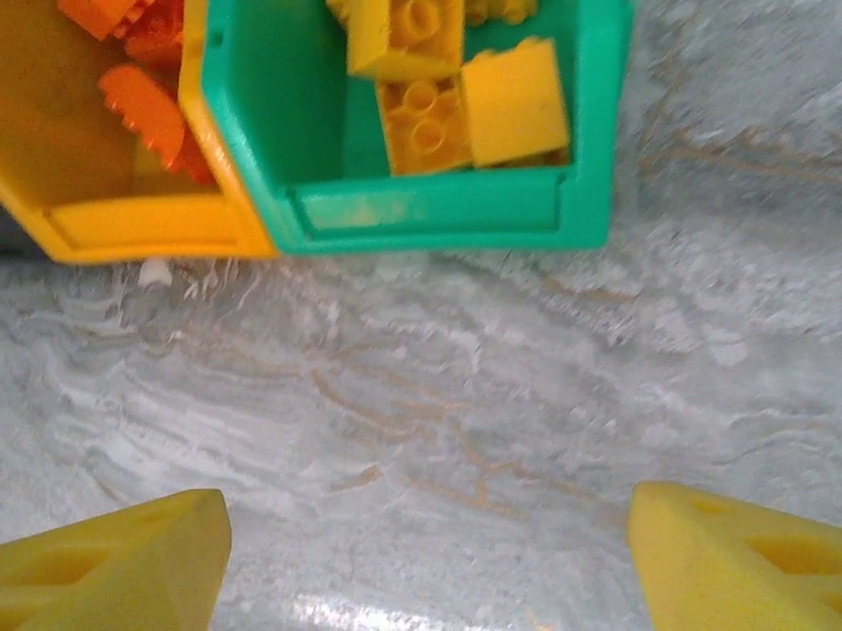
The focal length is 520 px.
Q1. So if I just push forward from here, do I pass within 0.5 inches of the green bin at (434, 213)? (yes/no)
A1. no

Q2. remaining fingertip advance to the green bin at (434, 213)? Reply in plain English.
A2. In the pointing direction, the distance still to close between the jaws and the green bin at (434, 213) is 10.1 centimeters.

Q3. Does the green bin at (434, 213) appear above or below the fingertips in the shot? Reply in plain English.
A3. The green bin at (434, 213) appears above the fingertips in the shot.

